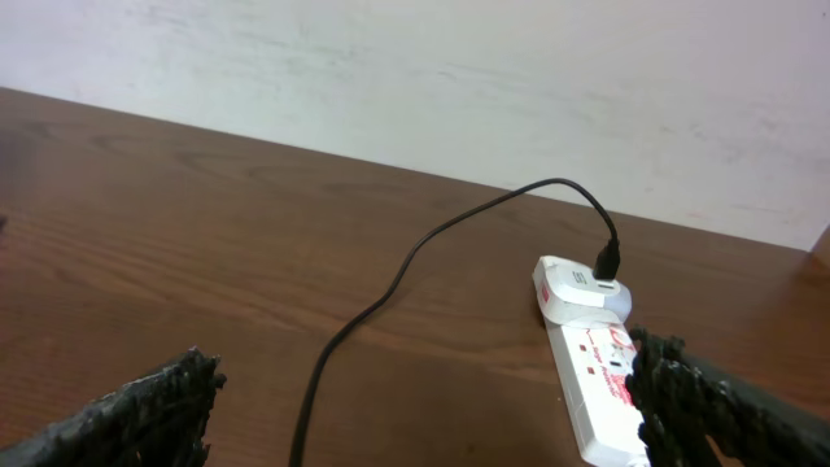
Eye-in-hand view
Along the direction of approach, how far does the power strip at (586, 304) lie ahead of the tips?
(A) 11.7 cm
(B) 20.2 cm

(B) 20.2 cm

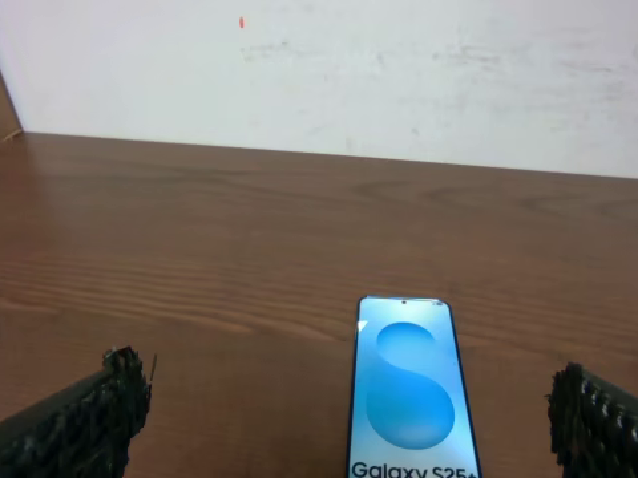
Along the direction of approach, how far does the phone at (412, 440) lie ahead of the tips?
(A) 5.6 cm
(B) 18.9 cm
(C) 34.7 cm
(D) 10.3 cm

(D) 10.3 cm

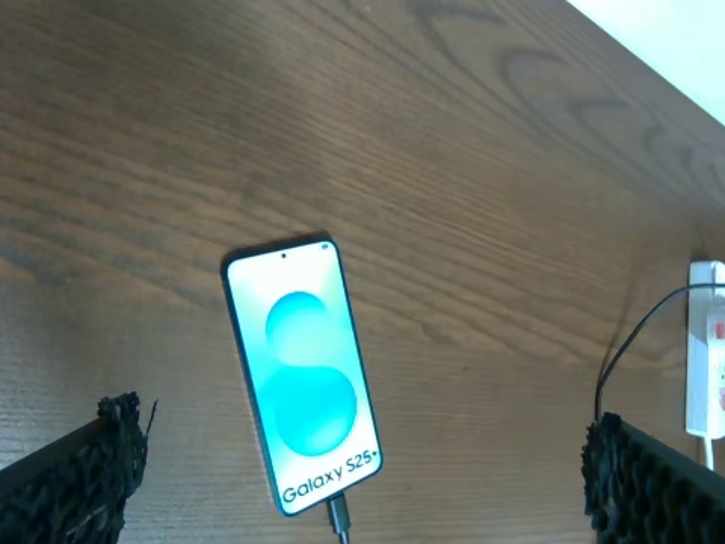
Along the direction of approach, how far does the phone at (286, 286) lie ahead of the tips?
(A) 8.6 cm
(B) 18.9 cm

(B) 18.9 cm

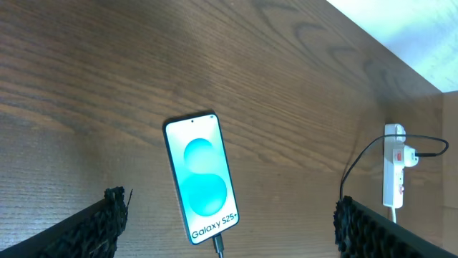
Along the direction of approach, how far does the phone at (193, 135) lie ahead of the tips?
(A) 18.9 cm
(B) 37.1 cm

(A) 18.9 cm

